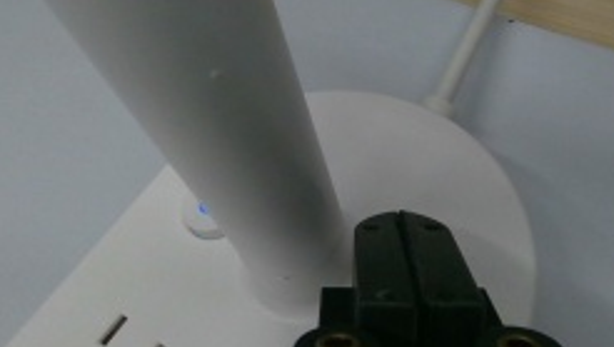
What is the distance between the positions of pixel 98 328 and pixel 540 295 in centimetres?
10.8

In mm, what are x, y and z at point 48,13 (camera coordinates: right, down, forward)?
(-112, -69, 248)

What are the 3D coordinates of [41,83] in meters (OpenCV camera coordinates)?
(-0.104, -0.035, 0.224)

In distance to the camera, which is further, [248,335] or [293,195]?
[248,335]

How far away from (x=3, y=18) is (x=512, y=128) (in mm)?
223

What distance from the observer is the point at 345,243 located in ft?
0.315

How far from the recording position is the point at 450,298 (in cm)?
7.0

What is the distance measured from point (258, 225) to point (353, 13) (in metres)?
0.147

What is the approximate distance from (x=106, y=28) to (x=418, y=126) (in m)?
0.094

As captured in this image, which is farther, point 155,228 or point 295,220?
point 155,228

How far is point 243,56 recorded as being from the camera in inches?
2.53

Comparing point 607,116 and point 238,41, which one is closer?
point 238,41

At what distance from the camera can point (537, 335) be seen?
0.066 m

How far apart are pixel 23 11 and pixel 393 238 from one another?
0.758ft

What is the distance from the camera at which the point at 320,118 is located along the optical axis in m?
0.143

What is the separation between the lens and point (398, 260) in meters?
0.081

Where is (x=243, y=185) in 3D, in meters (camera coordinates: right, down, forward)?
(-0.008, 0.002, 0.073)

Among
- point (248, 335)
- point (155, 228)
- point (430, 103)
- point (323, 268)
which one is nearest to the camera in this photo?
point (323, 268)

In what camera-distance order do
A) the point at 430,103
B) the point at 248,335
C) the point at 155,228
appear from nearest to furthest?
the point at 248,335
the point at 155,228
the point at 430,103

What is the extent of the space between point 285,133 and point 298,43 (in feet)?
0.453

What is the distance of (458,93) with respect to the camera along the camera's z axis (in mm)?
176

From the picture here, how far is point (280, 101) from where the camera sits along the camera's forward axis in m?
0.069

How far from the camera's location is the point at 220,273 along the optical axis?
124 millimetres
